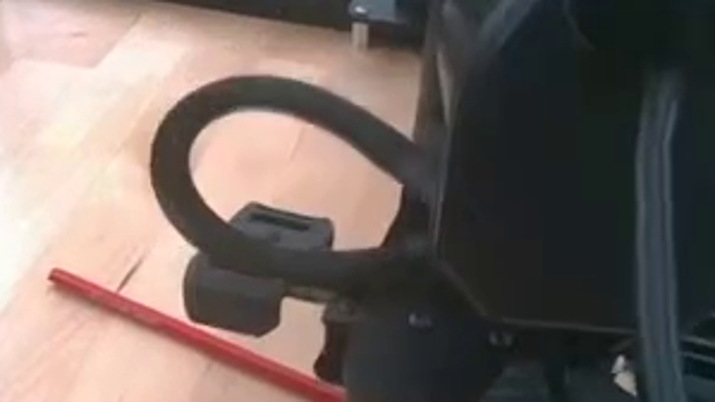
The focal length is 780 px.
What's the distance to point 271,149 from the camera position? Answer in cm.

Depth: 47.8 centimeters.

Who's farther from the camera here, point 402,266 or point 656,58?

Point 402,266 is the farther one.

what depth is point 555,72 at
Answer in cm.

Its depth is about 11.6 centimeters.

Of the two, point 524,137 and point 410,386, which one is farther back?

Point 410,386 is deeper.

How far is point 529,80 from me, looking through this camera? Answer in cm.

11.6 centimeters from the camera.

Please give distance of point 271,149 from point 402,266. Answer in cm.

About 30.5 centimeters.

